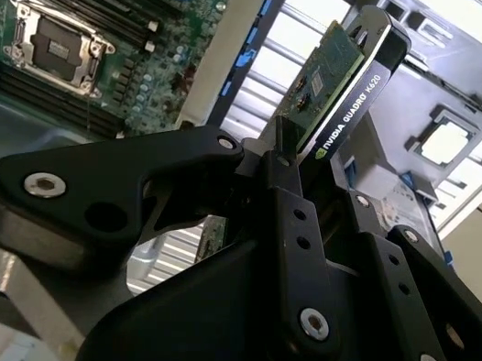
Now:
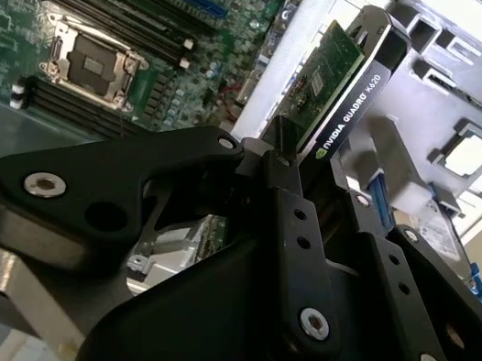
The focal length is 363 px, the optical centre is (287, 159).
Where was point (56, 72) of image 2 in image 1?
[20, 56]
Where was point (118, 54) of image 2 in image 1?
[83, 37]
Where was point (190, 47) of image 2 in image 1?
[154, 29]
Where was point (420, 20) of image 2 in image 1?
[389, 1]
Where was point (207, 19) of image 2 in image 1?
[172, 1]
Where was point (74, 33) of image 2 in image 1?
[37, 15]
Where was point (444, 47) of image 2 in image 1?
[415, 29]
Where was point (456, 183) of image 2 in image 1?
[434, 172]
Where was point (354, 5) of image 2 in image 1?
out of view
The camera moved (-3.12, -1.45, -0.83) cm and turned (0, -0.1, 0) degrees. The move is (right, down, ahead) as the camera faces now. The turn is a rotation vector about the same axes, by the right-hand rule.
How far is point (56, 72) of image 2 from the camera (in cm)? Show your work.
Match in image 1: (20, 56)
Lens distortion: small
Without the rotation = (20, 56) rotated by (0, 0.1, 0) degrees = (21, 56)
Shift in x = 21 − 56 = -35 px
Pixels from centre = 21 − 287 = -266 px
Depth = (focal length × move right − pixels from centre × move ahead) / shift = (363 × (-3.12) − (-266) × (-0.83)) / (-35) = (-1132.56 − 220.78) / (-35) = -1353.34 / (-35) = 38.7 cm
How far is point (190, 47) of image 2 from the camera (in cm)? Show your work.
Match in image 1: (154, 29)
Lens distortion: small
Without the rotation = (154, 29) rotated by (0, 0.1, 0) degrees = (155, 29)
Shift in x = 155 − 190 = -35 px
Pixels from centre = 155 − 287 = -132 px
Depth = (focal length × move right − pixels from centre × move ahead) / shift = (363 × (-3.12) − (-132) × (-0.83)) / (-35) = (-1132.56 − 109.56) / (-35) = -1242.12 / (-35) = 35.5 cm
